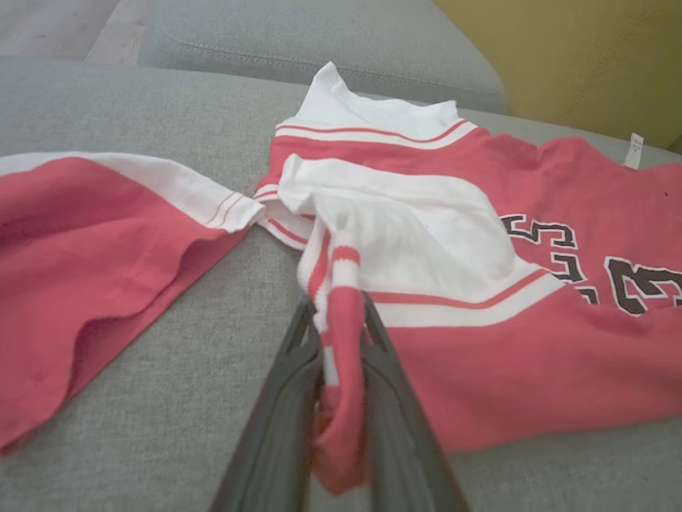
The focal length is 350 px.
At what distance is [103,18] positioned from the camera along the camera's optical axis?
1114mm

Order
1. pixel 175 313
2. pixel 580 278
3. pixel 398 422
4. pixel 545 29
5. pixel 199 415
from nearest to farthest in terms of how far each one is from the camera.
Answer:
pixel 398 422
pixel 199 415
pixel 175 313
pixel 580 278
pixel 545 29

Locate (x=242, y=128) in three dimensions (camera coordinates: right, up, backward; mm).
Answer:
(-68, 89, -243)

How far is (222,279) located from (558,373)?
149mm

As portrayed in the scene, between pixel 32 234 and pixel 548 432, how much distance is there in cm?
22.8

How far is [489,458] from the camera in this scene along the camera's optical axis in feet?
0.456

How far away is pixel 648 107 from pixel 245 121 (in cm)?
63.8

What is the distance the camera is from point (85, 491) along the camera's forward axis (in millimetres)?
103

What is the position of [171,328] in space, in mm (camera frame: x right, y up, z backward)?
(-70, -30, -140)

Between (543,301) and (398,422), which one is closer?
(398,422)

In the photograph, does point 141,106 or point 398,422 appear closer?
point 398,422

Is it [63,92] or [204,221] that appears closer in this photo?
[204,221]

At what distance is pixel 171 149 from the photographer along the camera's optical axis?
8.28 inches

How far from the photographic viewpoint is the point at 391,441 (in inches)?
2.42

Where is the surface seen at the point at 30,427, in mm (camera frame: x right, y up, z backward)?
(-97, -53, -100)

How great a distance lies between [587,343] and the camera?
146 mm

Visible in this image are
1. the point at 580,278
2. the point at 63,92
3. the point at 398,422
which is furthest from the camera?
the point at 63,92

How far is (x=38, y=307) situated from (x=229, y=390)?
81 mm

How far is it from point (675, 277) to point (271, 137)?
0.292 m

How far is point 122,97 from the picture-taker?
0.244m

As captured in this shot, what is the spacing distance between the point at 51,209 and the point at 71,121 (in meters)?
0.110

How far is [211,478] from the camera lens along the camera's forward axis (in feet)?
0.370

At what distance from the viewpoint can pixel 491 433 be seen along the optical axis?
129mm
